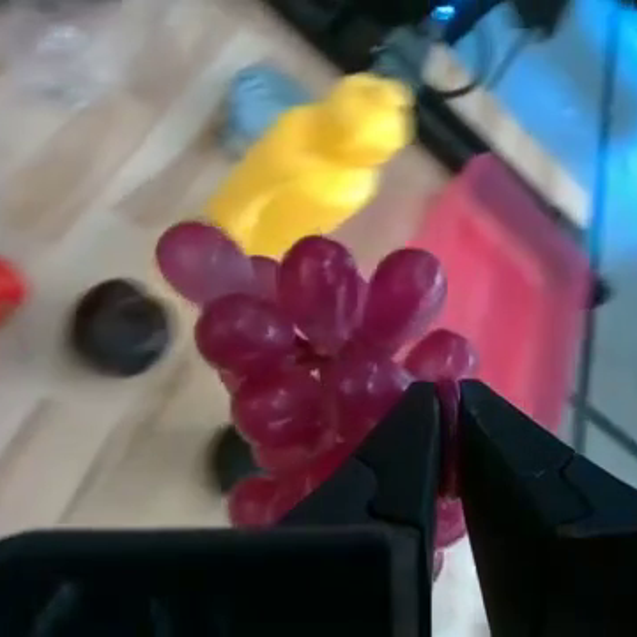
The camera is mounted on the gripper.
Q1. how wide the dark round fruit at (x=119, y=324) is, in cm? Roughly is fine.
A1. 5 centimeters

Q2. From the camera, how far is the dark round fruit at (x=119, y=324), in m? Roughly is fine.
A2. 0.32 meters

